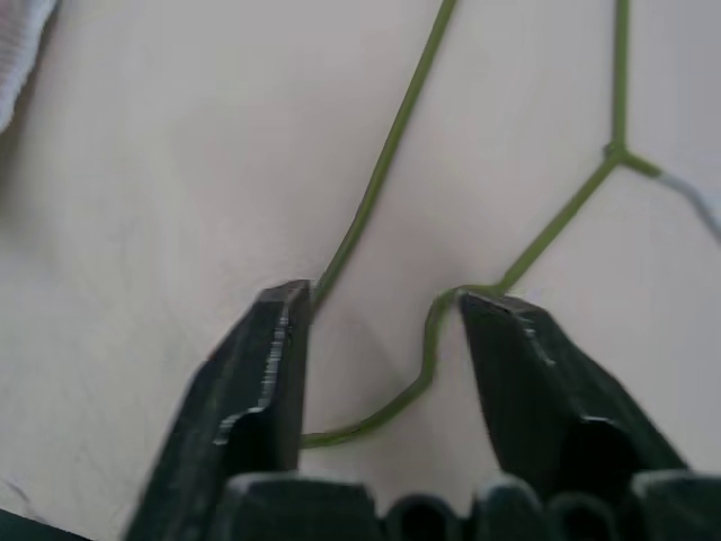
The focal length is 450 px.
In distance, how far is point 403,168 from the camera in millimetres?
149

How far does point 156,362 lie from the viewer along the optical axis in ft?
0.43

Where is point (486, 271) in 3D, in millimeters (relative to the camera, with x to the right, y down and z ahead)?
(44, 0, 149)

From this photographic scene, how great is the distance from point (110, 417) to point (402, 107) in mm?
134

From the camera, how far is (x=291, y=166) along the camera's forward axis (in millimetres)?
144

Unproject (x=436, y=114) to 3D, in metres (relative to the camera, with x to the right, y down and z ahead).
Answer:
(0.028, -0.054, 0.153)

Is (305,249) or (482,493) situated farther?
(305,249)

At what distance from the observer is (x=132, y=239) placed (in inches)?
5.20

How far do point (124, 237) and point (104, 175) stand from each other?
0.063 feet

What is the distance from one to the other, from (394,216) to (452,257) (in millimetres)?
23

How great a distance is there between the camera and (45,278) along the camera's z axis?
0.411 ft

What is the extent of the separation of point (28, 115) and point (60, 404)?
0.08 m

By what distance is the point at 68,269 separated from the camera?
0.13 m

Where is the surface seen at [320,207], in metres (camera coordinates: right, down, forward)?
(-0.011, -0.020, 0.144)

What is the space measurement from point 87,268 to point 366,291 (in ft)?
0.27

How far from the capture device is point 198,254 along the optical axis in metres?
0.14

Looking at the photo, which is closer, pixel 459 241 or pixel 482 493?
pixel 482 493

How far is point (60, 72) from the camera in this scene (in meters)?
0.13

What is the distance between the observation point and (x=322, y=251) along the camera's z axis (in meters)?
0.14
